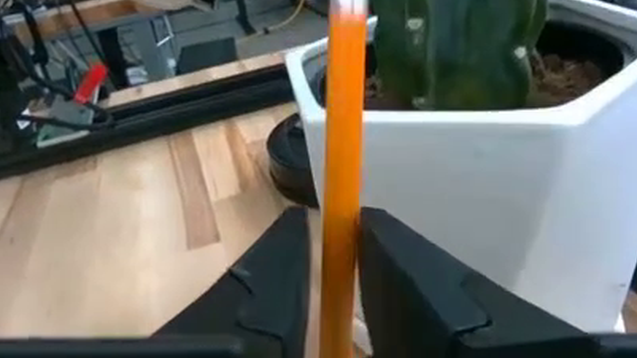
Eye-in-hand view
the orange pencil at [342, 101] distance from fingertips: 29 millimeters
